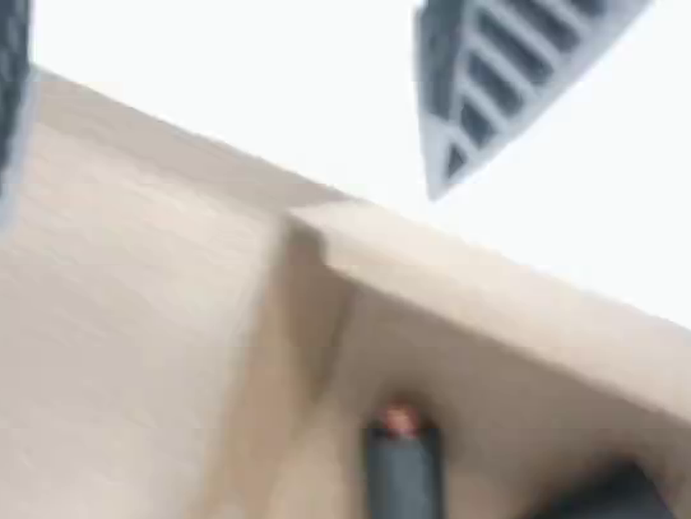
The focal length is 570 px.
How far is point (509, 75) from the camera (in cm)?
8.9
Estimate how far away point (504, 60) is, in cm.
8.8
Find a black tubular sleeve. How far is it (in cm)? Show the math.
Pixel: (406, 491)
Endpoints: (368, 510), (442, 506)
Size in the image = sqrt((442 - 368)^2 + (510 - 506)^2) = 74 px
Real size: about 2.7 cm
Depth = focal length * real size / size in the image = 570 * 2.7 / 74 = 20.8 cm
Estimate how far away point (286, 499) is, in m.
0.226
